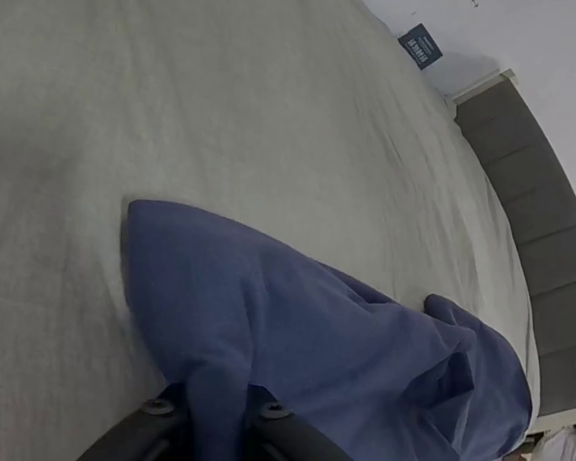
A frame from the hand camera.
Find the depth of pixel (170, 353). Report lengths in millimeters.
97 mm from the camera.
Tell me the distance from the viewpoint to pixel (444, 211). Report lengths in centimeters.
About 46.8 cm from the camera.
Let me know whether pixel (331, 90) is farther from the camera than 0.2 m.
yes
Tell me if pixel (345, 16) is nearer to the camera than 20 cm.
no
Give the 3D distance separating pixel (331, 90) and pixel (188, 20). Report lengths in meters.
Roughly 0.154 m.
